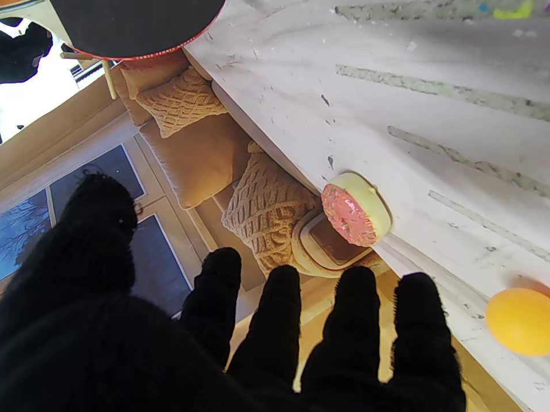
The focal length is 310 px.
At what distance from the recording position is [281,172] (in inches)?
25.08

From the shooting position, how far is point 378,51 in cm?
19.4

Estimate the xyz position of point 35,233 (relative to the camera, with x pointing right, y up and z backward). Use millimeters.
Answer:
(-541, -61, -649)

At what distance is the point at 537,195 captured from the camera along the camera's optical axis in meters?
0.17

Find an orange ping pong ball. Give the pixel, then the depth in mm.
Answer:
(527, 321), 196 mm

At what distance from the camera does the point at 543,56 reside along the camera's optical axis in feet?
0.41

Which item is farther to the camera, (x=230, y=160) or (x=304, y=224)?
(x=230, y=160)

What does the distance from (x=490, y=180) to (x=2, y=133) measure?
4.50m

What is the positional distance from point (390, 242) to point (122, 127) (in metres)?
0.74

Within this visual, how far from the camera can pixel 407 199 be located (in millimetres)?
273

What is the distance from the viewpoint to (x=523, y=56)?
13.1 cm

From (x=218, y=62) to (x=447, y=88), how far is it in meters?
0.43

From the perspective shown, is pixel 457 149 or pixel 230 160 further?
pixel 230 160

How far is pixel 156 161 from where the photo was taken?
0.71 m

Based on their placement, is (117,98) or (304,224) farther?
(117,98)

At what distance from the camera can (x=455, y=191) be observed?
0.21 metres

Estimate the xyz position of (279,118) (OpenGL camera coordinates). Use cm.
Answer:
(0.4, 11.8, -42.6)

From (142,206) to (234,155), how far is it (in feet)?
0.74
